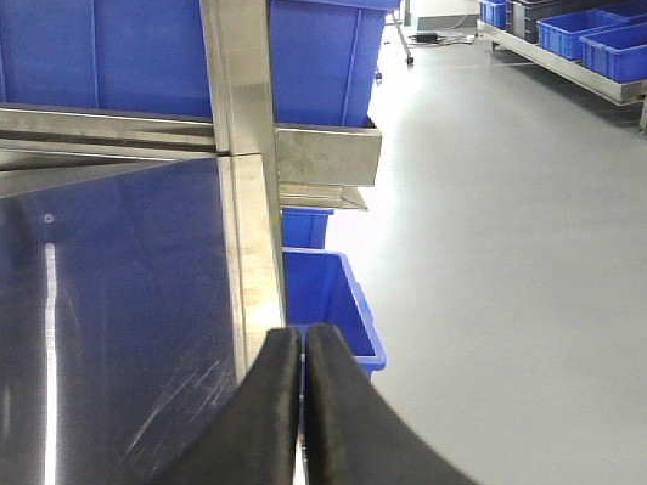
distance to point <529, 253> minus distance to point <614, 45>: -4.0 ft
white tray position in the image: not in view
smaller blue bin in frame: yes
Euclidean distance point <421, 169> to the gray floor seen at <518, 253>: 2.4 ft
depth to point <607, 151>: 8.9 ft
